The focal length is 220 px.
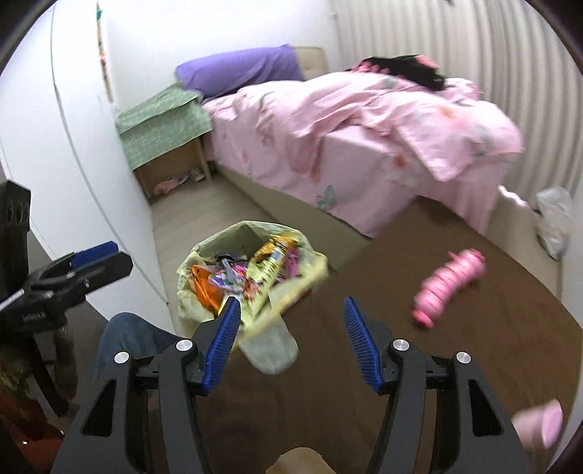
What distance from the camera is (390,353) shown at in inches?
2.83

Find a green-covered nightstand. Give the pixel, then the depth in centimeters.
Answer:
(164, 123), 126.0 centimeters

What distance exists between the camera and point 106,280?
111 mm

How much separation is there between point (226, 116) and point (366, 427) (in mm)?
1462

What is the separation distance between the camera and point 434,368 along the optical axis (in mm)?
64

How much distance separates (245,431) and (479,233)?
45.9cm

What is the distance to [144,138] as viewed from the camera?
1227 mm

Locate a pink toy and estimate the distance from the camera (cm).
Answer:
(452, 284), 22.6 cm

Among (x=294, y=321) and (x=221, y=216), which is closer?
(x=294, y=321)

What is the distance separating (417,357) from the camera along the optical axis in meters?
0.07

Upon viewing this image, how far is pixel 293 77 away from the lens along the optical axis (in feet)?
5.75

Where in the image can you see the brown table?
[473,346]

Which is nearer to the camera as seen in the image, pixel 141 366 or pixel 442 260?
pixel 141 366

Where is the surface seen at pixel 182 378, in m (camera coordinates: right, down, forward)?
(-0.035, 0.043, 0.057)

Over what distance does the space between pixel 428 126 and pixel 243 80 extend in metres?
1.86

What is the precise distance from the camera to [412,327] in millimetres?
219

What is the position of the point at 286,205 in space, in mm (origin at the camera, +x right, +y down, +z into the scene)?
(-23, -172, 977)

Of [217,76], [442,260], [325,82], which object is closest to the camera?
[442,260]

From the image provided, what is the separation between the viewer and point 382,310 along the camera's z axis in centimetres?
24.1

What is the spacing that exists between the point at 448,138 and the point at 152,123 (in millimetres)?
1707
